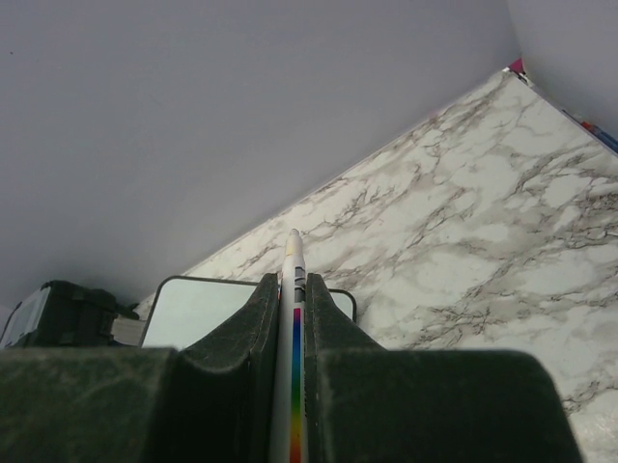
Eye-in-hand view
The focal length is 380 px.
How far is it from point (53,366) over to the white marker at pixel (294,260)? A rough figure will do.
Answer: About 126 mm apart.
What's the camera depth reading for point (53,366)? A rough figure will do.
Answer: It's roughly 35 mm from the lens.
Which is closer to the camera if you compare the white marker at pixel (294,260) and point (286,362)?
Answer: Closer: point (286,362)
Which object has the greater depth, point (41,98) or point (603,246)?
Answer: I think point (41,98).
Does point (71,262) appear closer to the camera than point (19,98) in this picture?
Answer: no
What's the as-the-crow-flies distance from point (286,362) to point (19,98)? A rough figure will do.
Answer: I get 669 mm.
dist point (603,246) to point (41,98)? A rough figure will do.
Answer: Just about 789 mm.
